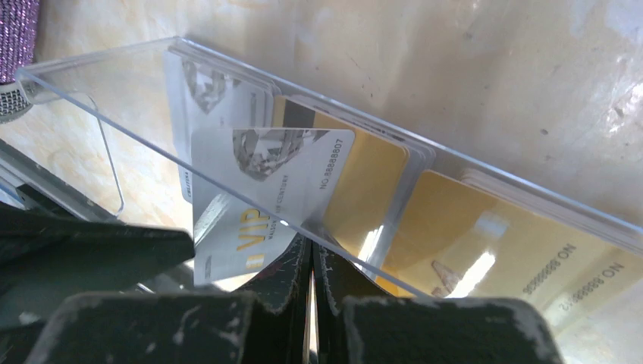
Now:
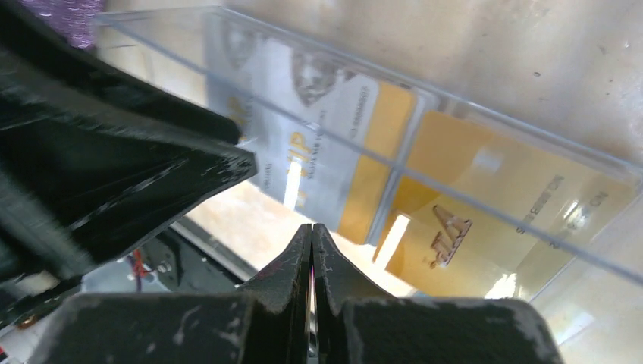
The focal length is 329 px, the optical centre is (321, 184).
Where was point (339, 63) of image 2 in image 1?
[321, 109]
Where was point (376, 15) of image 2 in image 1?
[361, 58]
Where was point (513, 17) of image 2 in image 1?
[519, 71]
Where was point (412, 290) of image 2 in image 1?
hidden
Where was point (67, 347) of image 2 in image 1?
on the gripper
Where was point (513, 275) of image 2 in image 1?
hidden
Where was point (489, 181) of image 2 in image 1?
[493, 245]
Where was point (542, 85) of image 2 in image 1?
[550, 143]
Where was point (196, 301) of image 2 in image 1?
on the gripper
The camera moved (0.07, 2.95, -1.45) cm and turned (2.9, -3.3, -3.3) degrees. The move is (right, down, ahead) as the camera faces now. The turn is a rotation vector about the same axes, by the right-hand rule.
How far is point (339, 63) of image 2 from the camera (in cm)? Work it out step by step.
Same point in image 1: (321, 109)
Lens distortion: small
With the camera's turn undone = (321, 109) rotated by (-2.9, 3.3, 3.3) degrees = (344, 127)
Parallax in y = 127 - 63 = 64 px
Pixels from centre = 127 - 184 = -57 px
Depth = (focal length · move down - pixels from centre · move ahead) / parallax = (329 · 2.95 - (-57) · (-1.45)) / 64 = (970.55 - 82.65) / 64 = 887.9 / 64 = 13.9 cm
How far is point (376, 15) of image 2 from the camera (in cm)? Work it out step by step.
Same point in image 1: (361, 58)
Lens distortion: small
With the camera's turn undone = (361, 58) rotated by (-2.9, 3.3, 3.3) degrees = (386, 79)
Parallax in y = 79 - 15 = 64 px
Pixels from centre = 79 - 184 = -105 px
Depth = (focal length · move down - pixels from centre · move ahead) / parallax = (329 · 2.95 - (-105) · (-1.45)) / 64 = (970.55 - 152.25) / 64 = 818.3 / 64 = 12.8 cm
